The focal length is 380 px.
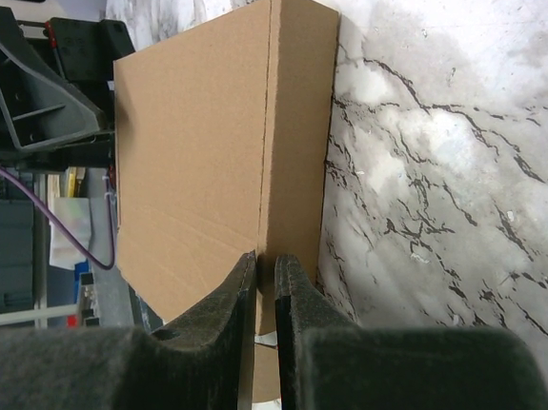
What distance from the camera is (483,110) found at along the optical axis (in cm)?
10.1

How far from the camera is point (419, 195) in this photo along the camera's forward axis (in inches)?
4.71

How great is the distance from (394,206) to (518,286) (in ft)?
0.151

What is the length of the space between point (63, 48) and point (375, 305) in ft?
1.030

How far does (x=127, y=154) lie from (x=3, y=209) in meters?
2.565

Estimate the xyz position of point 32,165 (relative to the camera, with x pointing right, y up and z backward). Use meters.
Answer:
(-0.303, 0.050, -0.479)

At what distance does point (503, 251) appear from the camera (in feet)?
0.320

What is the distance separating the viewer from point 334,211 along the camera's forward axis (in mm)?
155

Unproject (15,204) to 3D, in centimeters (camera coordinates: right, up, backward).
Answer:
(-161.2, 0.5, -237.5)

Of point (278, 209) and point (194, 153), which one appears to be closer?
point (278, 209)

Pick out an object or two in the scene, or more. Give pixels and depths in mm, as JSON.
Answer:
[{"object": "box", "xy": [200, 146], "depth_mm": 183}]

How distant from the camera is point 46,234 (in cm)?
235.1

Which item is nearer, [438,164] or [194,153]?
[438,164]

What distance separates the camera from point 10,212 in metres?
2.333

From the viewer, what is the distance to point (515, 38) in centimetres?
9.4

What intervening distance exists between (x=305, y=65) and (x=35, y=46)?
267 mm

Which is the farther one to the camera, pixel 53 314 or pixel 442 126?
pixel 53 314

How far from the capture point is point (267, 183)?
0.142 m
